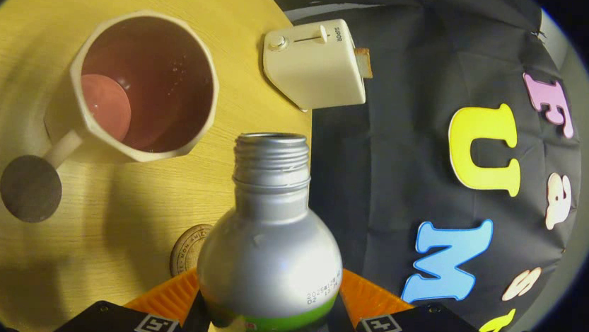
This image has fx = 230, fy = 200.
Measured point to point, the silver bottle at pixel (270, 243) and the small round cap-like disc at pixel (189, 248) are 20.1 centimeters apart.
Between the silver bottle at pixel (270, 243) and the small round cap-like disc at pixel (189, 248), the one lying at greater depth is the small round cap-like disc.
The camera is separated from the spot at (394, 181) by 65.2 centimeters.
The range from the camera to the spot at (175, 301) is 8.2 centimeters.
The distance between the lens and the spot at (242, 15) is 36.3 centimeters.
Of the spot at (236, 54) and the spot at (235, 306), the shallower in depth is the spot at (235, 306).
